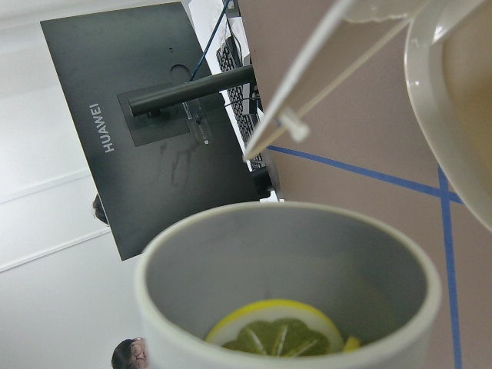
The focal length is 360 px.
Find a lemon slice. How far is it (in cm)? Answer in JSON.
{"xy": [267, 327], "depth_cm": 13.1}
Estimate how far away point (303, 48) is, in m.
0.491
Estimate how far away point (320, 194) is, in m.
0.591
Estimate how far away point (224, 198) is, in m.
0.779
